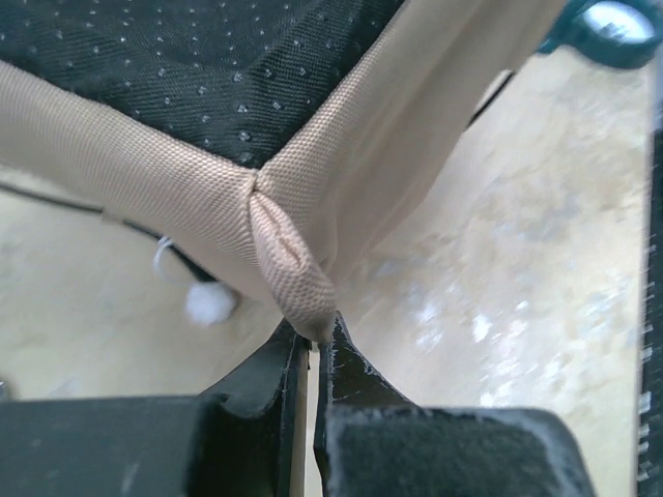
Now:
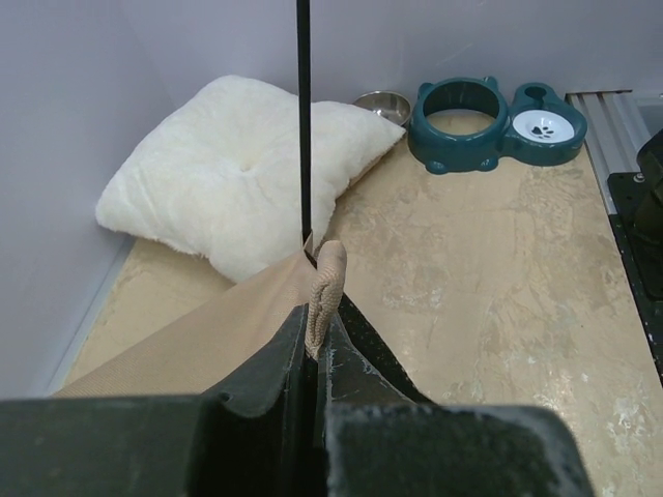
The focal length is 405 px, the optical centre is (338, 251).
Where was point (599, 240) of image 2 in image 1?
[634, 150]
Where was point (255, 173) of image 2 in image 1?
out of view
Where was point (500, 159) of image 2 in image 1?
[560, 46]
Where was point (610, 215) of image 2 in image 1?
[655, 131]
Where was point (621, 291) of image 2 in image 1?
[637, 201]
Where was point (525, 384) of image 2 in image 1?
[508, 255]
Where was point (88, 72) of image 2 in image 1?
out of view
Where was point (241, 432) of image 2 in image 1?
on the gripper
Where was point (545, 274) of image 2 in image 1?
[565, 165]
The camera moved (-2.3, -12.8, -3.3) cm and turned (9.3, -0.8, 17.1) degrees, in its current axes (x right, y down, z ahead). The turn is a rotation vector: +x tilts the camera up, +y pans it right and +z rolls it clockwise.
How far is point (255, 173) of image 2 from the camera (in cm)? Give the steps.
Match in image 1: out of view, so can't triangulate
Depth ≈ 58.9 cm
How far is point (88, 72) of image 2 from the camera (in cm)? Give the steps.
Match in image 1: out of view, so can't triangulate
Depth ≈ 60.7 cm
